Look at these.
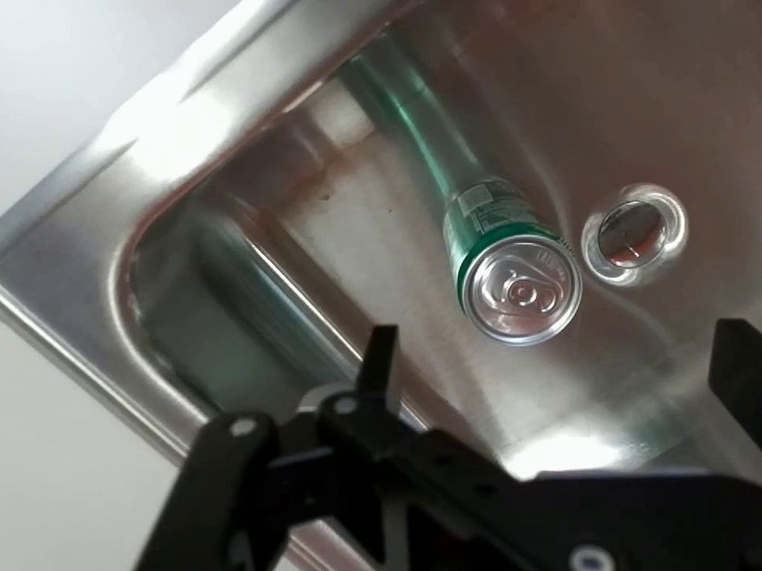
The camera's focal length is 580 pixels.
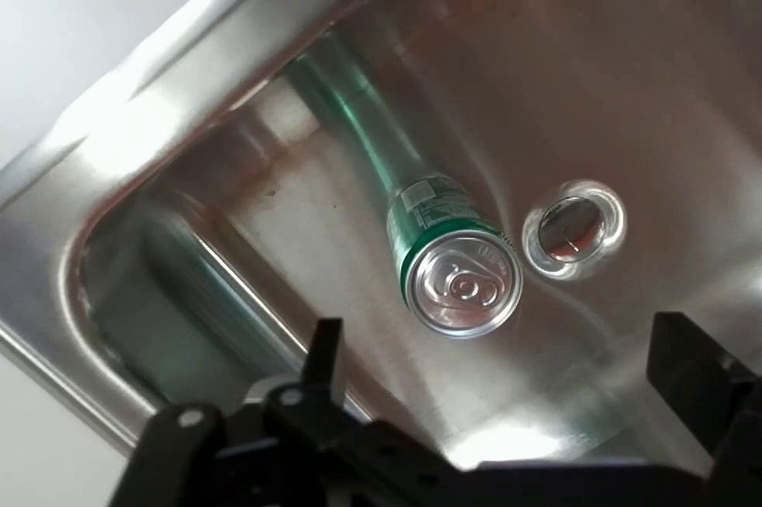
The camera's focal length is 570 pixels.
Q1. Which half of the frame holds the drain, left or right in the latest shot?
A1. Right.

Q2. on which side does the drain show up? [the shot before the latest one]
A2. Right.

